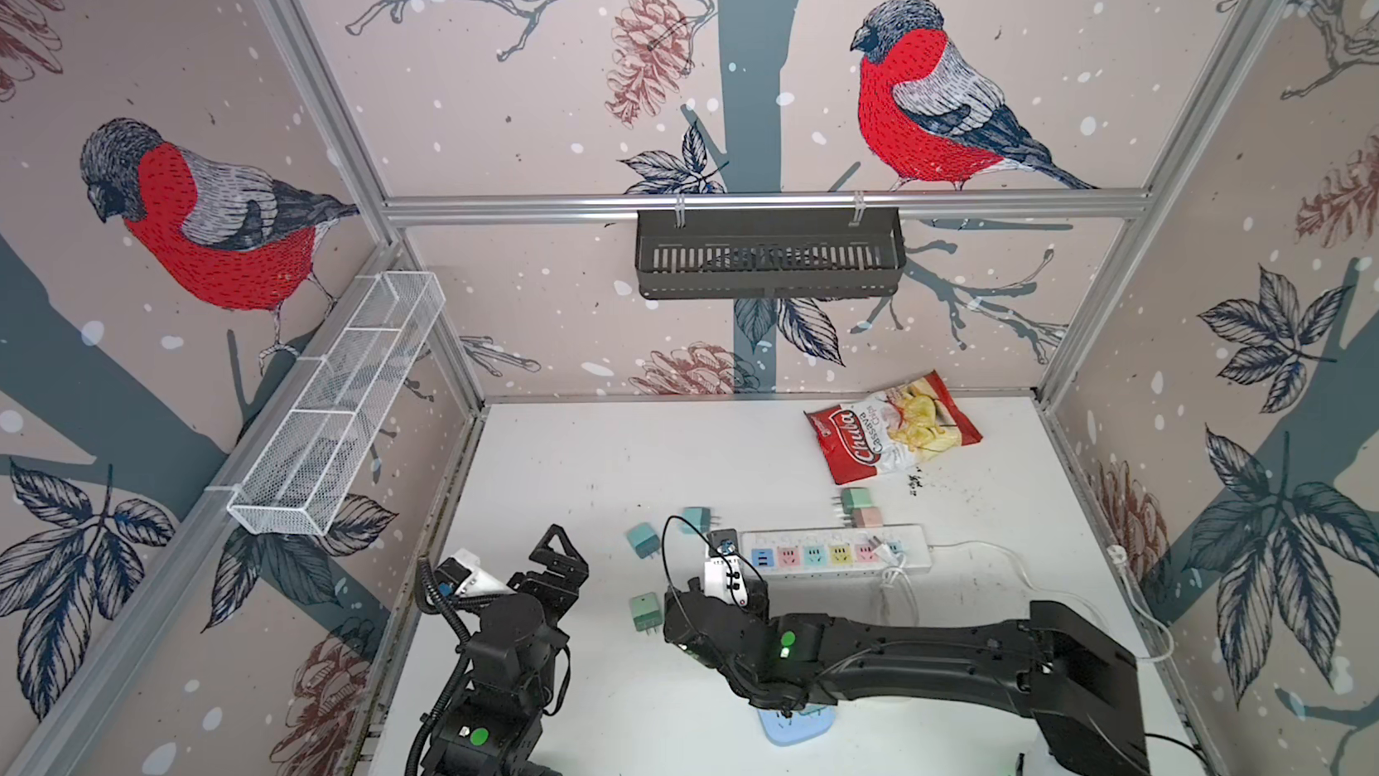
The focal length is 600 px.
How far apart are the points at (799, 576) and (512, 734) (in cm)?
51.5
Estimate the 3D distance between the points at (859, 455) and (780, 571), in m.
0.282
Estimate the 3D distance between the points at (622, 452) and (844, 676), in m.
0.729
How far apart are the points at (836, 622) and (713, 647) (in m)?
0.119
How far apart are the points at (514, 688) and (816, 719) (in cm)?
42.8
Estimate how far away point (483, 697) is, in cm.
58.1
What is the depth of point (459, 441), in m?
1.237
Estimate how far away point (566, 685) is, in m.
0.652
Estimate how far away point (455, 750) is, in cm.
53.9
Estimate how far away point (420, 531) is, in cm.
110.3
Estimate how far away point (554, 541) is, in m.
0.728
